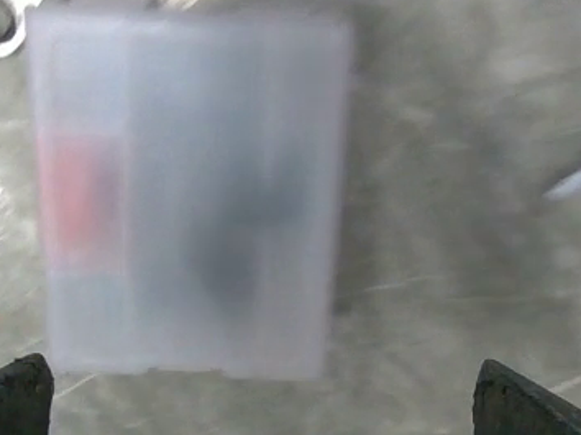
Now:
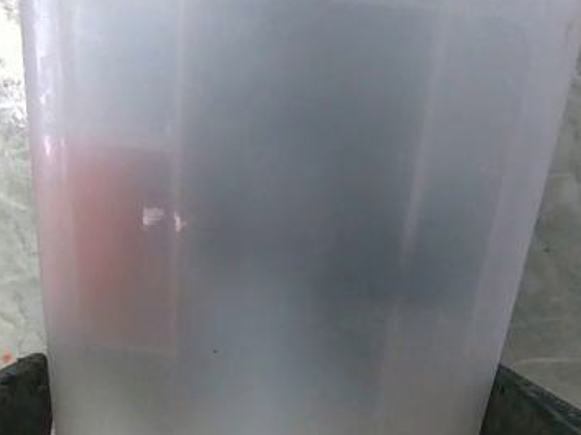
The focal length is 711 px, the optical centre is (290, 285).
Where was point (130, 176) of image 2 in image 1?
[93, 154]
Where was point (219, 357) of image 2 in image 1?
[154, 271]
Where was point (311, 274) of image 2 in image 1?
[208, 210]
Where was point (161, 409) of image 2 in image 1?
[117, 312]
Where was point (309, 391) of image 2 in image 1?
[213, 290]
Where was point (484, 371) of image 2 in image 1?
[322, 268]
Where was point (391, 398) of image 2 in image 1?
[266, 290]
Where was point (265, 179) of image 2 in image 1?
[176, 151]
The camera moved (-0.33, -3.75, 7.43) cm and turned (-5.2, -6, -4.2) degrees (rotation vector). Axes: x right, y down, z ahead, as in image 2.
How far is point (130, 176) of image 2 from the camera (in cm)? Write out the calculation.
Match in image 1: (93, 154)
Lens distortion: small
With the camera's turn undone = (93, 154) rotated by (5.2, 6, 4.2) degrees = (180, 78)
Disparity in y = 78 − 176 = -98 px
Pixels from centre = 78 − 285 = -207 px
Depth = (focal length × move down − pixels from centre × move ahead) / disparity = (711 × (-3.75) − (-207) × 7.43) / (-98) = (-2666.25 − (-1538.01)) / (-98) = -1128.24 / (-98) = 11.5 cm
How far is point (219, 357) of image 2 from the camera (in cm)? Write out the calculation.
Match in image 1: (154, 271)
Lens distortion: small
With the camera's turn undone = (154, 271) rotated by (5.2, 6, 4.2) degrees = (233, 200)
Disparity in y = 200 − 357 = -157 px
Pixels from centre = 200 − 285 = -85 px
Depth = (focal length × move down − pixels from centre × move ahead) / disparity = (711 × (-3.75) − (-85) × 7.43) / (-157) = (-2666.25 − (-631.55)) / (-157) = -2034.7 / (-157) = 13.0 cm
